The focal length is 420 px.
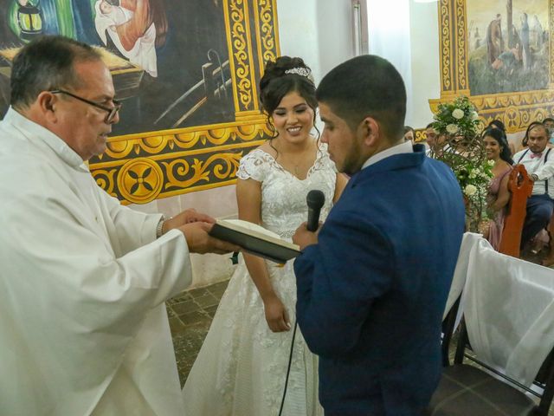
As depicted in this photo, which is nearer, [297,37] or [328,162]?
[328,162]

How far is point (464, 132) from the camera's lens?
140 inches

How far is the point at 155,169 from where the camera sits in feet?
13.8

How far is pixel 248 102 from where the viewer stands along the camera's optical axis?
4.66 meters

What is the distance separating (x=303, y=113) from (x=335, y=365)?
47.2 inches

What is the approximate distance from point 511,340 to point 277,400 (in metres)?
1.08

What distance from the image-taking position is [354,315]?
3.50 feet

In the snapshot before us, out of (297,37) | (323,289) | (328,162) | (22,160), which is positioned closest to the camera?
(323,289)

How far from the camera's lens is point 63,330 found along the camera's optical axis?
120cm

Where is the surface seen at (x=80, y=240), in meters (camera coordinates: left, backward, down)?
(0.57, -1.23, 0.09)

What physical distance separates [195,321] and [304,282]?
113 inches

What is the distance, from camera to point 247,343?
2.15 meters

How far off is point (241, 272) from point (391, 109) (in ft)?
4.65

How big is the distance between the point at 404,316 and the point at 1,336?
3.73 ft

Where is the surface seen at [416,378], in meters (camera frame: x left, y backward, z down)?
(-0.40, -1.21, 0.49)

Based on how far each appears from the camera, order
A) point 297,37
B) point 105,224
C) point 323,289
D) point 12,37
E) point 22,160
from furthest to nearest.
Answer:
point 297,37 > point 12,37 > point 105,224 > point 22,160 > point 323,289

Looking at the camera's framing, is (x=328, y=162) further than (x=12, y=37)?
No

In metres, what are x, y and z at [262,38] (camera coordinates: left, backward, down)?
(0.16, -4.67, -1.86)

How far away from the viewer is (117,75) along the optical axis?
3908 millimetres

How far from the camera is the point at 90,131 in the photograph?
144 centimetres

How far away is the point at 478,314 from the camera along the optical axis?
1939mm

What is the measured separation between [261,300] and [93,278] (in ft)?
3.62

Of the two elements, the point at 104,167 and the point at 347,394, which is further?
the point at 104,167
